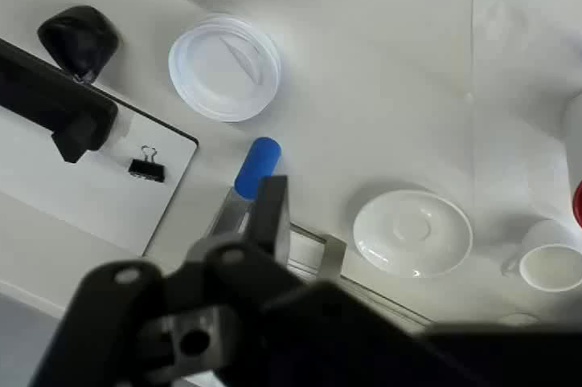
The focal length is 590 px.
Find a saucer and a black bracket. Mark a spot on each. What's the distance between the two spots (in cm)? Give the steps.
Saucer: pixel (414, 233), depth ~ 61.7 cm
Black bracket: pixel (42, 94), depth ~ 57.0 cm
Difference in the image plane ~ 39.3 cm
Depth difference = 61.7 - 57.0 = 4.7 cm
Total distance = sqrt(difference in the image plane**2 + depth difference**2) = sqrt(39.3**2 + 4.7**2) = 39.6 cm
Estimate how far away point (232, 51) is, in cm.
51.8
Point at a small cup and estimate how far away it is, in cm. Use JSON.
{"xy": [553, 261], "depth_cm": 57.9}
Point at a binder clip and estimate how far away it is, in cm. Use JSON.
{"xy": [146, 168], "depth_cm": 62.2}
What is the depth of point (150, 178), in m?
0.627
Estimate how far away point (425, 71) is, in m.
0.514
